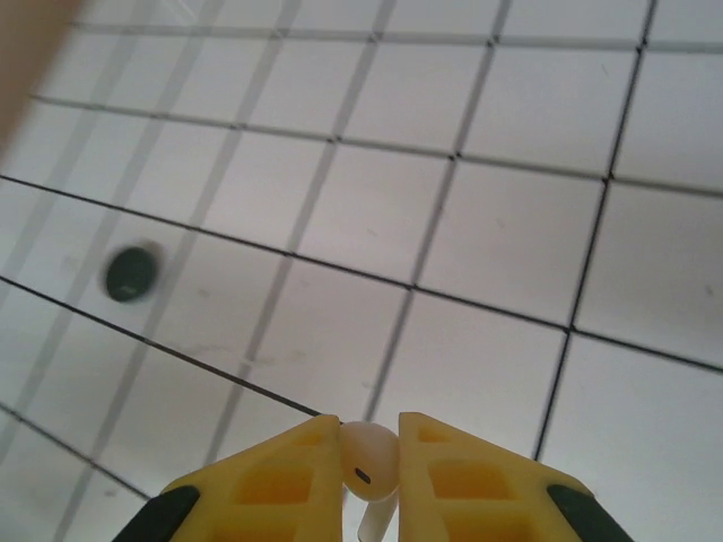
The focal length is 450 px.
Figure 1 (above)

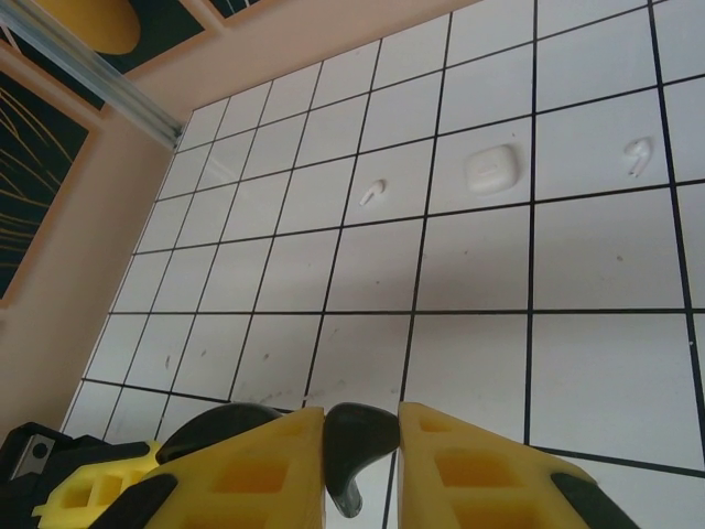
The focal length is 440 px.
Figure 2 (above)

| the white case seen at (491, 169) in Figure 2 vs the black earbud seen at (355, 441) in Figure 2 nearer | the black earbud |
